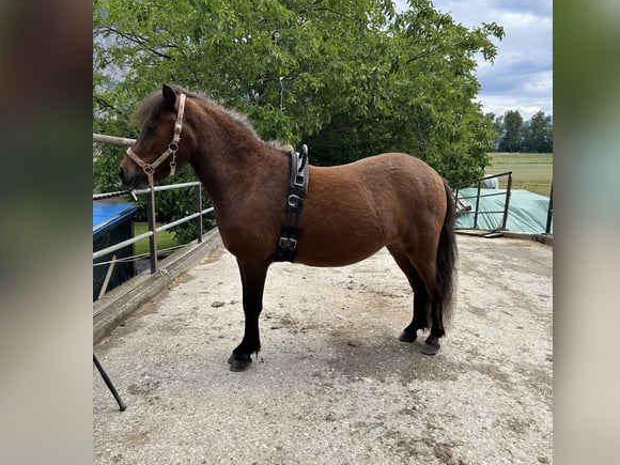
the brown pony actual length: 2.0 metres
